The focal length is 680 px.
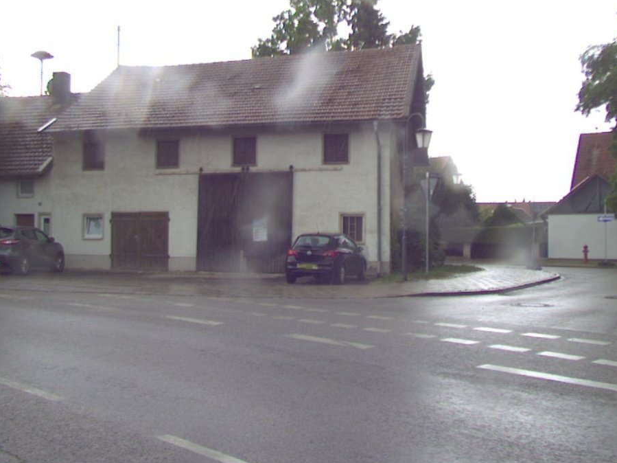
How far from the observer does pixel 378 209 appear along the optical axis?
23543 millimetres

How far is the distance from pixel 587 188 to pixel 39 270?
1258 inches

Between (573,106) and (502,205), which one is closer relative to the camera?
(573,106)

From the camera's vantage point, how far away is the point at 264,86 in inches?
1077

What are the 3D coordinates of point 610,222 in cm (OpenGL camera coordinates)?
(1571, 45, -3624)

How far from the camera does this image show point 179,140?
83.3 feet

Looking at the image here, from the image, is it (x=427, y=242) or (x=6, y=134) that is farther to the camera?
(x=6, y=134)

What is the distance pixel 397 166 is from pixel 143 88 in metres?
11.4

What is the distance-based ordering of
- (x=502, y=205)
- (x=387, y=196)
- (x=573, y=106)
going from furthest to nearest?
(x=502, y=205) > (x=573, y=106) > (x=387, y=196)

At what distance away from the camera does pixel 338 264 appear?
1910 centimetres

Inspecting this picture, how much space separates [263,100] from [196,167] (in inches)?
142

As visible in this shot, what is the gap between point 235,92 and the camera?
2721cm

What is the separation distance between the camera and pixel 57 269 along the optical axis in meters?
24.4

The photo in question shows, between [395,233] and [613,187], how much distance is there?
892 inches

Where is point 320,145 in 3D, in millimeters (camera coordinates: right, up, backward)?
(413, 2941, -24195)

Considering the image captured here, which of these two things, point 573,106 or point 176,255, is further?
point 573,106

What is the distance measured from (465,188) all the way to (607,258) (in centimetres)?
1055

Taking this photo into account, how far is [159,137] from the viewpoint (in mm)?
25623

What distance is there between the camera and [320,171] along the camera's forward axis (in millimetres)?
24109

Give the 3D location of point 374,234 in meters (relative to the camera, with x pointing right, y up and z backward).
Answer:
(2.25, -0.10, -23.67)

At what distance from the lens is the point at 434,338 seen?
30.8ft

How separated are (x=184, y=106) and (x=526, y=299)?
15.9 m

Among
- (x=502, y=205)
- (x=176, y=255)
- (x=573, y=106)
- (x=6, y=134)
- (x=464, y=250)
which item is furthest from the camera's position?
(x=502, y=205)
